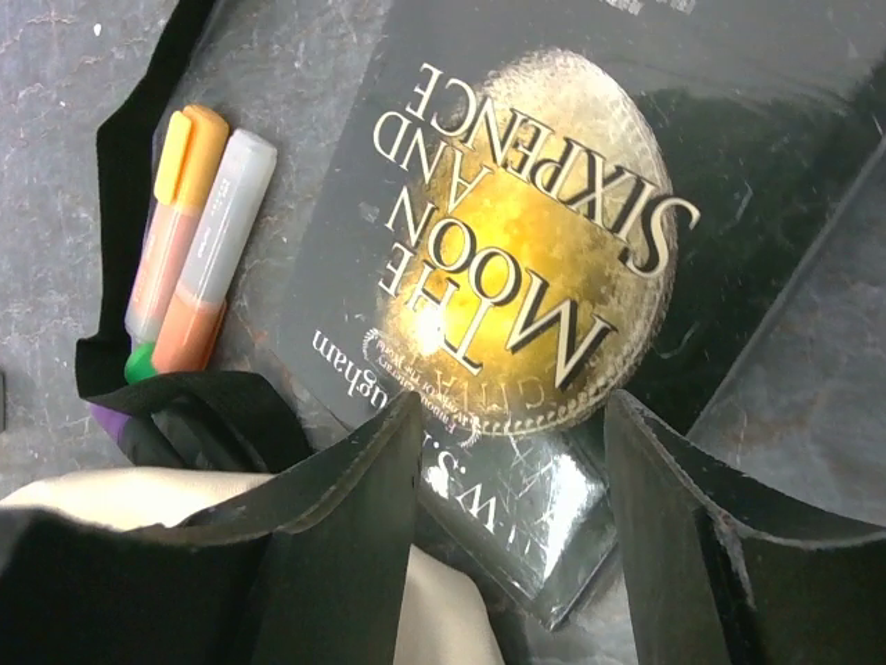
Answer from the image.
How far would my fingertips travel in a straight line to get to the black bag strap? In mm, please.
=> About 150 millimetres
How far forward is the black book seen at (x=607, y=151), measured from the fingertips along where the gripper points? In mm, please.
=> About 50 millimetres
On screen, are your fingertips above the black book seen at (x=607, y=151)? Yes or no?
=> No
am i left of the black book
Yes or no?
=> Yes
